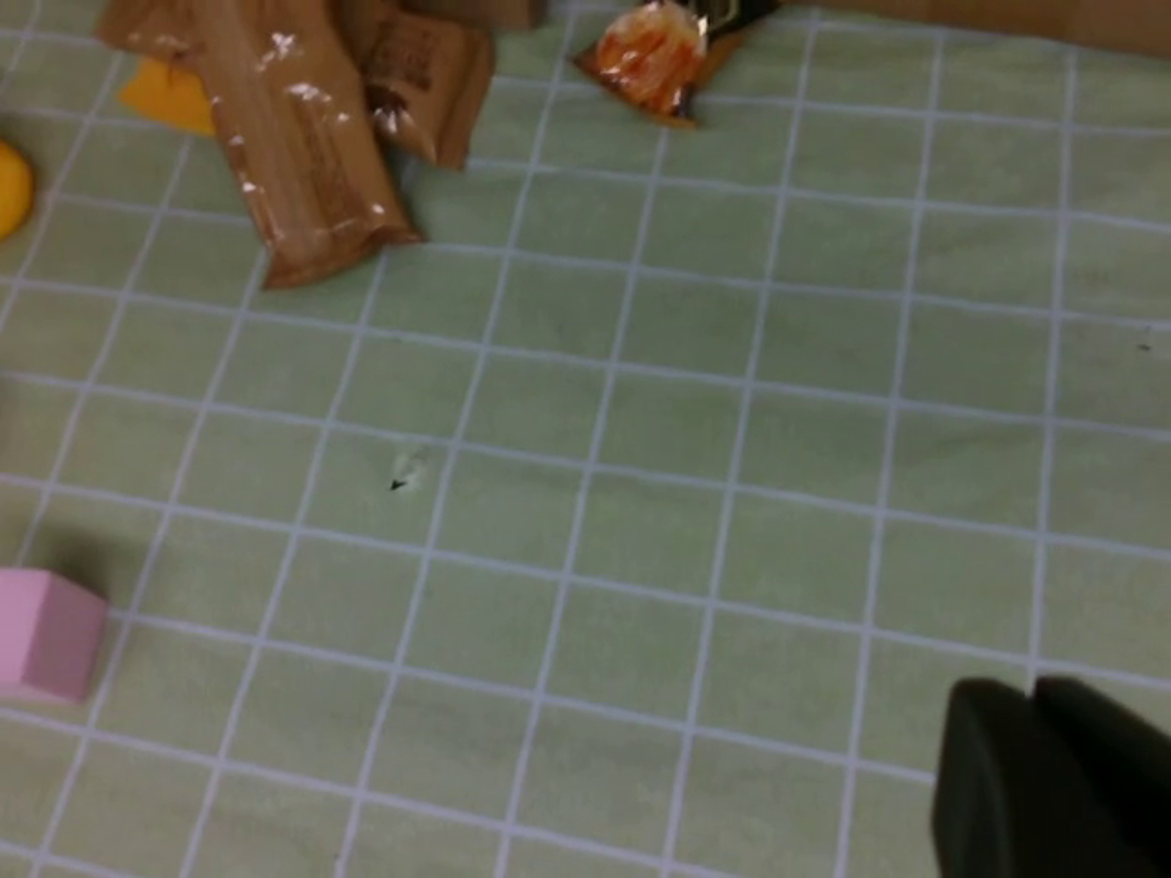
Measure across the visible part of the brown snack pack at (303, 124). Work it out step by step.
True span ≈ 5.3 cm
Edge pixels: (226, 149), (362, 106)
Apparent span = sqrt((362 - 226)^2 + (149 - 106)^2) = 143 px
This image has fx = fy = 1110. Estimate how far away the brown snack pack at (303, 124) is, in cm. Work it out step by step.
Distance from the camera = focal length * true span / apparent span = 1110 * 5.3 / 143 = 41.1 cm
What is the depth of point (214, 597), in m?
0.38
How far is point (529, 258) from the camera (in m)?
0.41
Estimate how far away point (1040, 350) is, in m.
0.37
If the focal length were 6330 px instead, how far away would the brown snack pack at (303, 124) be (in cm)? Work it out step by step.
Distance from the camera = focal length * true span / apparent span = 6330 * 5.3 / 143 = 234.6 cm
